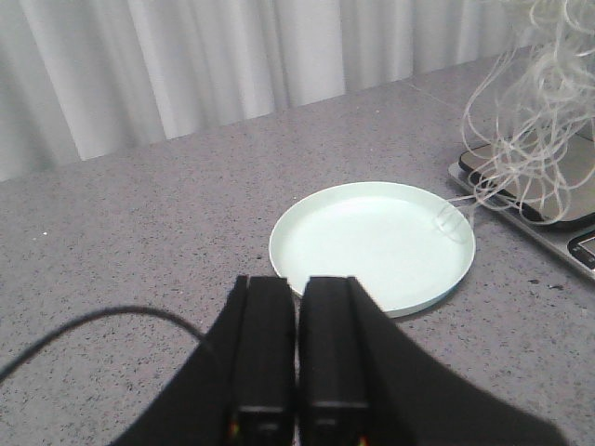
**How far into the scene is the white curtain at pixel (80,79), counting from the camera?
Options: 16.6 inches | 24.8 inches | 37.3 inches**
24.8 inches

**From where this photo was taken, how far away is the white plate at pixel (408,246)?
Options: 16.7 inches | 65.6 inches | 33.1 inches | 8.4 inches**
16.7 inches

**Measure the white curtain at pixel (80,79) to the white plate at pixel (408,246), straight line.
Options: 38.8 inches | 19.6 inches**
19.6 inches

